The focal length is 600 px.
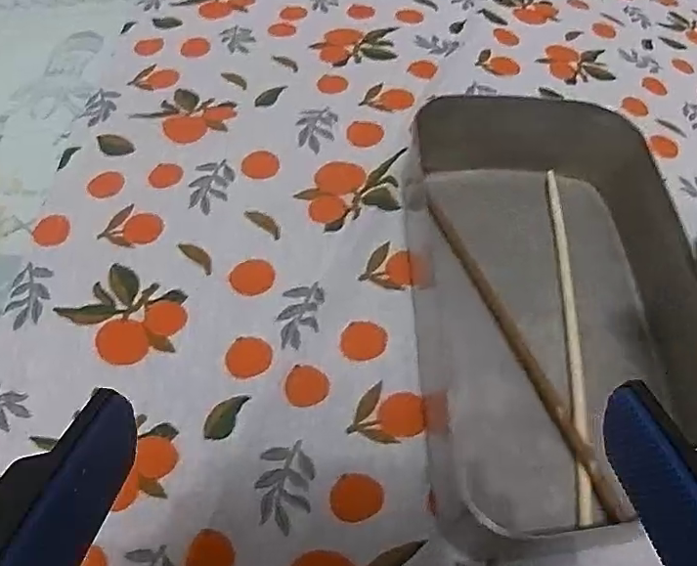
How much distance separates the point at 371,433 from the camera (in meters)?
0.25

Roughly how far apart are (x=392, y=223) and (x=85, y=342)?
16.4cm

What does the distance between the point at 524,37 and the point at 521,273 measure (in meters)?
0.22

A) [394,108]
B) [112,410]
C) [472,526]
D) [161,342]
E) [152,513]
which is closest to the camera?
[112,410]

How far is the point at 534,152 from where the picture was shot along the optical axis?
12.41 inches

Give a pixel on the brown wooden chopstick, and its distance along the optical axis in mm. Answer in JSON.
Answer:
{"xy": [520, 352], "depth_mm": 263}

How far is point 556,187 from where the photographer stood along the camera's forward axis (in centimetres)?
32.1

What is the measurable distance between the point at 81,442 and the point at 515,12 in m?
0.45

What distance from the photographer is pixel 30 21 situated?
1.385 feet

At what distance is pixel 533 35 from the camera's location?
1.356ft

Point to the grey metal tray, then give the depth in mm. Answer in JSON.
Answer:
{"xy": [667, 225], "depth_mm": 257}

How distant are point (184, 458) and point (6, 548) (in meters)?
0.17

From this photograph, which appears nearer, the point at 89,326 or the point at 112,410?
the point at 112,410

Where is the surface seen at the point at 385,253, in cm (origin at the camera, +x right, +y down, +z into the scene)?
(1.8, -1.4, 29.7)

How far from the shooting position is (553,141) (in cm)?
30.9

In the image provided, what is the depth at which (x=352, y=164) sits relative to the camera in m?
0.33

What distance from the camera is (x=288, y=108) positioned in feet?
1.17

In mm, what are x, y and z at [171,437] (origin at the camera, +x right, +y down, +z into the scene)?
(-75, 66, 242)

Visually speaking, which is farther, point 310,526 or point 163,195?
point 163,195
